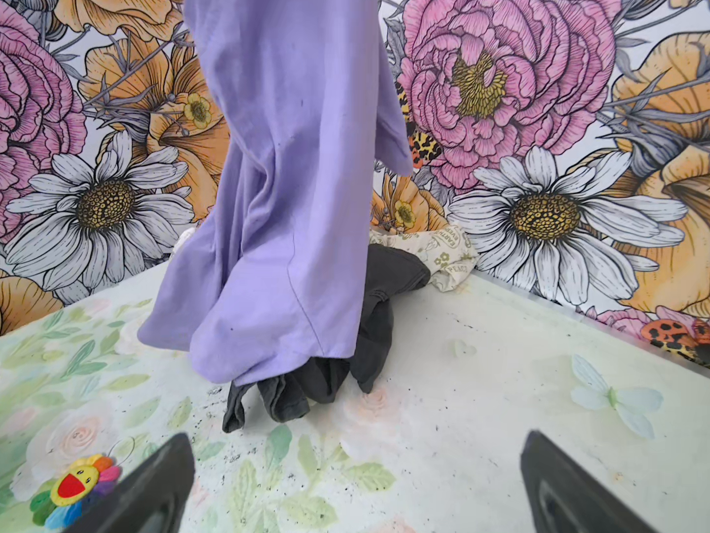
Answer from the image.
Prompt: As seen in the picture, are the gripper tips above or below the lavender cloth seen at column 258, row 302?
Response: below

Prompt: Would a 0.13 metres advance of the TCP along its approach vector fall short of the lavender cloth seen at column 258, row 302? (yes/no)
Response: yes

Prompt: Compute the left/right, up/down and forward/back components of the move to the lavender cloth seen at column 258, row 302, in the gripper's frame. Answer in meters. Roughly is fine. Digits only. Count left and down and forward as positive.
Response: [+0.09, +0.08, +0.19]

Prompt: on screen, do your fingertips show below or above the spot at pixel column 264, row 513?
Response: above

